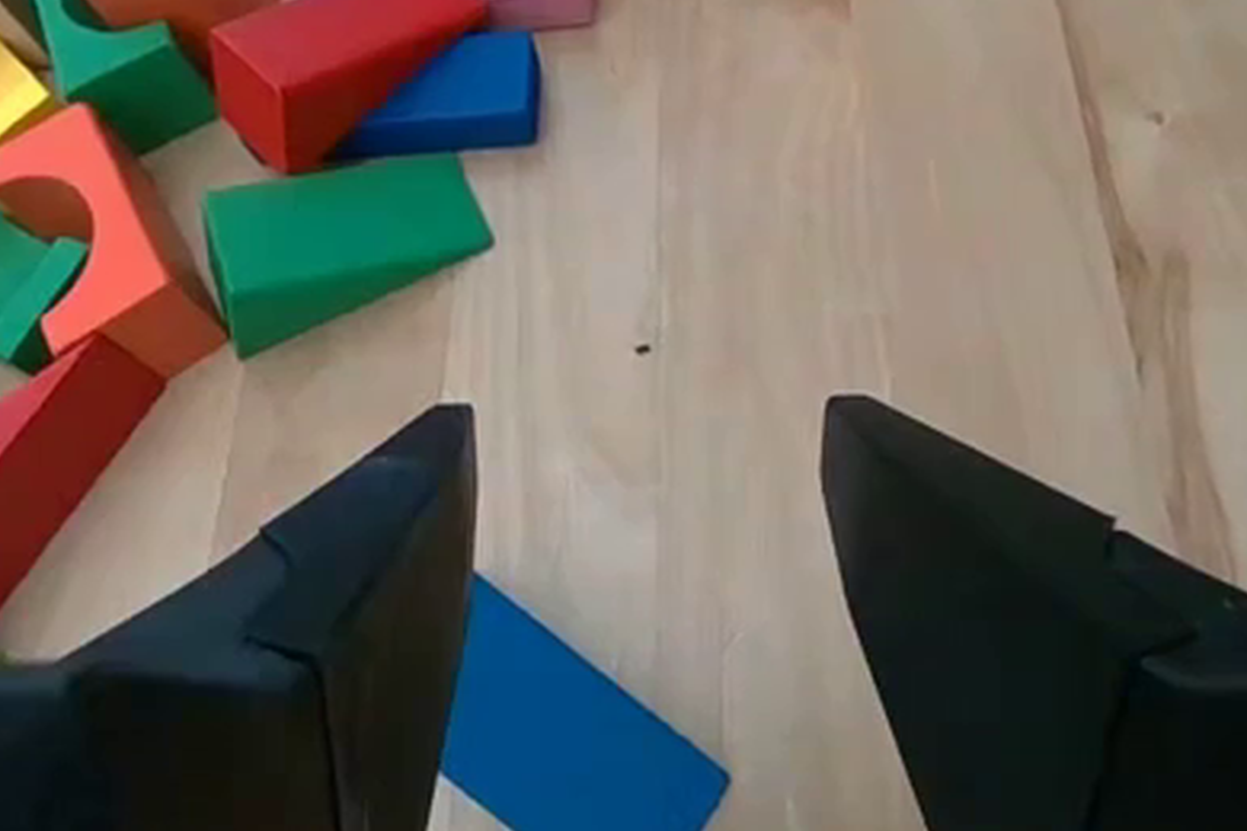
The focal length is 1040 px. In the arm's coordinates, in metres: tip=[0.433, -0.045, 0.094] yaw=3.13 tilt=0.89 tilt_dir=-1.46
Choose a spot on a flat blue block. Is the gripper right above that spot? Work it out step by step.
Flat blue block: pixel (567, 730)
Where the gripper would land: (681, 652)
Gap right in the picture ≈ -0.020 m
Gap up in the picture ≈ -0.014 m
Picture right, in the arm's axes = (cos(yaw), sin(yaw)) = (cos(3.13), sin(3.13)) = (-1.000, 0.012)
Picture up, in the arm's axes = (-sin(yaw), cos(yaw)) = (-0.012, -1.000)
Move = gap right · picture right + gap up · picture up = -0.020 · (-1.000, 0.012) + (-0.014) · (-0.012, -1.000) = (0.020, 0.014) m
Goal = tip + move = (0.433, -0.045) + (0.020, 0.014) = (0.453, -0.031) m
Length of the move = √(0.020² + 0.014²) = 0.024 m
Lined up (within 0.02 m)? 0.024 ≥ 0.02, so no
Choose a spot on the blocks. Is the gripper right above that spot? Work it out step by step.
Blocks: pixel (65, 126)
Where the gripper would land: (681, 652)
Gap right in the picture ≈ -0.132 m
Gap up in the picture ≈ 0.113 m
Picture right, in the arm's axes = (cos(yaw), sin(yaw)) = (cos(3.13), sin(3.13)) = (-1.000, 0.012)
Picture up, in the arm's axes = (-sin(yaw), cos(yaw)) = (-0.012, -1.000)
Move = gap right · picture right + gap up · picture up = -0.132 · (-1.000, 0.012) + 0.113 · (-0.012, -1.000) = (0.131, -0.115) m
Goal = tip + move = (0.433, -0.045) + (0.131, -0.115) = (0.564, -0.160) m
Length of the move = √(0.131² + (-0.115)²) = 0.174 m
Lined up (within 0.02 m)? 0.174 ≥ 0.02, so no
